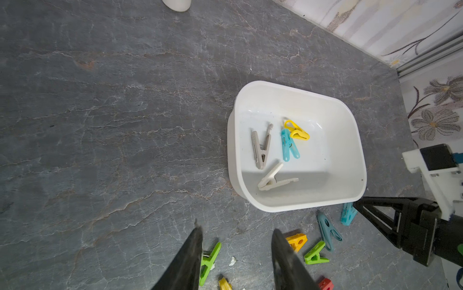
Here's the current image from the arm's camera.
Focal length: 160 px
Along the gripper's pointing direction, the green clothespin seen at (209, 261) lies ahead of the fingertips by 56 millimetres.
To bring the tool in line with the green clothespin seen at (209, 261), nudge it left.
